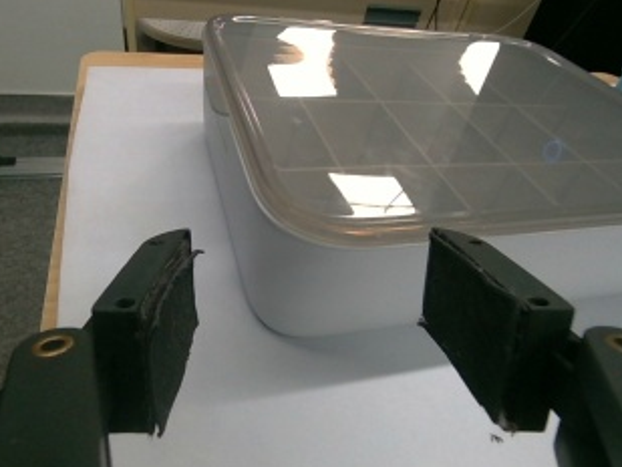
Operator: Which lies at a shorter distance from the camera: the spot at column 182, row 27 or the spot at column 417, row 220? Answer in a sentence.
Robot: The spot at column 417, row 220 is the nearer one.
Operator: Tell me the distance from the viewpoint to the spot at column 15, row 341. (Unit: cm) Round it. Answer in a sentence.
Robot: I'd estimate 82cm.
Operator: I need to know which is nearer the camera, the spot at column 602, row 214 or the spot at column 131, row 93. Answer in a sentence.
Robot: It looks like the spot at column 602, row 214 is nearer.
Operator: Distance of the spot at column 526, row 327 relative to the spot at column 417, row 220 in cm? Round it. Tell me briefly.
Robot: roughly 12cm
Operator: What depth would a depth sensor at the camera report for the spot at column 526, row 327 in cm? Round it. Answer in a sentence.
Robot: It's about 7cm away.
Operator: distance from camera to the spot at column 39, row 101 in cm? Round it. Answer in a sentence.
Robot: I'd estimate 133cm.
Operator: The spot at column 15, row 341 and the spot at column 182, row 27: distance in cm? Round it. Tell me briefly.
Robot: Close to 146cm.
